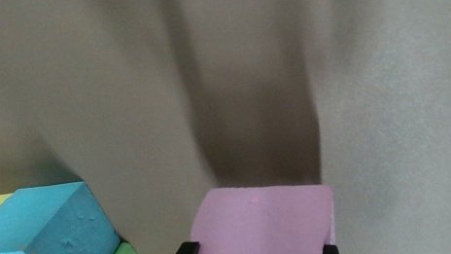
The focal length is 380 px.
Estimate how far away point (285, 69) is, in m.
0.198
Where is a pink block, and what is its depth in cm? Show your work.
Pixel: (265, 228)
Edges: (192, 228), (332, 228)
Size in the image = 332 - 192 = 140 px
Actual size ≈ 6.1 cm
Depth = focal length × actual size / size in the image = 380 × 6.1 / 140 = 16.6 cm
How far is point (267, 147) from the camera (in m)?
0.225
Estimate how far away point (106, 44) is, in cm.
20.3
